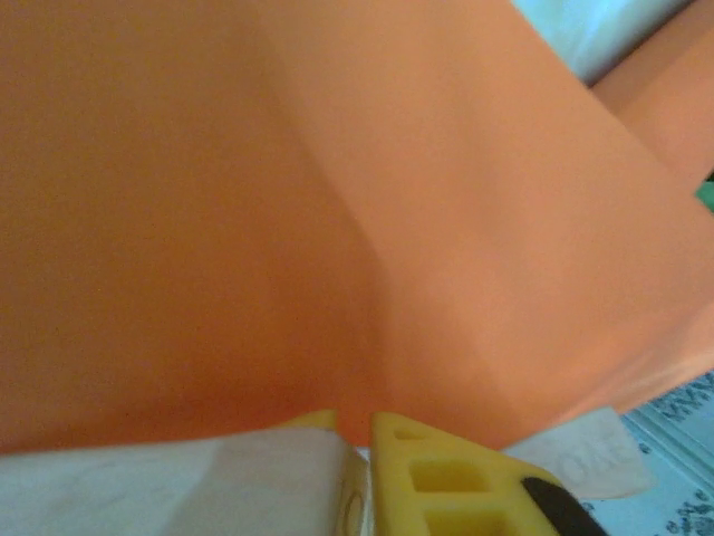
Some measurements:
- Camera-to-orange paper at column 336, row 201 range?
[A] 8.2 cm
[B] 5.7 cm
- A
- Depth of point column 443, row 187 from the viewer?
[A] 3.1 cm
[B] 5.2 cm
[C] 15.1 cm
[D] 8.9 cm
- D
- If I drew a straight line from the orange paper at column 336, row 201 to point column 216, row 137, how long would it be?
[A] 2.4 cm
[B] 3.9 cm
- A
- Is point column 52, row 382 less than 13 cm away from where the picture was taken?
[A] Yes
[B] No
- A
- am i right that point column 678, row 216 is further from camera than point column 494, row 155
[A] No
[B] Yes
- B
